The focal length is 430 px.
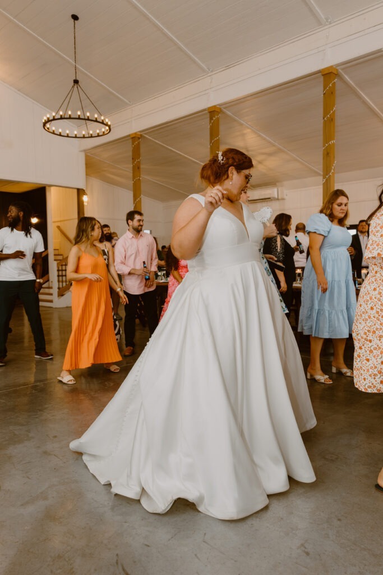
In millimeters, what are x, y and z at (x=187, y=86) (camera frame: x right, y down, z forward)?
(-86, -3844, 8219)

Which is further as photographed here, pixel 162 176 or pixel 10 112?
pixel 162 176

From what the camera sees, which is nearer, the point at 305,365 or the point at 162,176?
the point at 305,365

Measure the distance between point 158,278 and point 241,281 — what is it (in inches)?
187

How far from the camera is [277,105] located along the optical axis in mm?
7738

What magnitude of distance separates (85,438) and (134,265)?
2979mm

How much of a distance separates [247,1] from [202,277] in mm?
5500

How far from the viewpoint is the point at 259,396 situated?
75.8 inches

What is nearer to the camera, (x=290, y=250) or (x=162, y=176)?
(x=290, y=250)

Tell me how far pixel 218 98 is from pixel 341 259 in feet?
17.1

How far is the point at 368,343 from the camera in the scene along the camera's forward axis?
2.01 metres

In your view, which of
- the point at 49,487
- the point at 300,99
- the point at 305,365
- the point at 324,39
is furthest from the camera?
the point at 300,99

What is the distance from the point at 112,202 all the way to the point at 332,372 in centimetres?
1175

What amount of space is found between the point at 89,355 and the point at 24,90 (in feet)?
26.2

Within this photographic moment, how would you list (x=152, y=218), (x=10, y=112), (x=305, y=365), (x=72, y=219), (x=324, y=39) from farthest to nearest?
(x=152, y=218) > (x=72, y=219) > (x=10, y=112) > (x=324, y=39) > (x=305, y=365)

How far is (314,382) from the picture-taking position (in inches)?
147

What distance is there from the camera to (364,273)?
473 cm

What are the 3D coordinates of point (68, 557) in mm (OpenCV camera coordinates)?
(-450, 988, 1576)

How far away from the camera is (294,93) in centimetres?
726

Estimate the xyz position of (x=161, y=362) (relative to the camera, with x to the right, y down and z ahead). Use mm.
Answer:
(-139, 343, 1971)

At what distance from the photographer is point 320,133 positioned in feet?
28.7

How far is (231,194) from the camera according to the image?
2074mm

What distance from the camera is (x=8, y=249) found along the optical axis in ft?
15.1
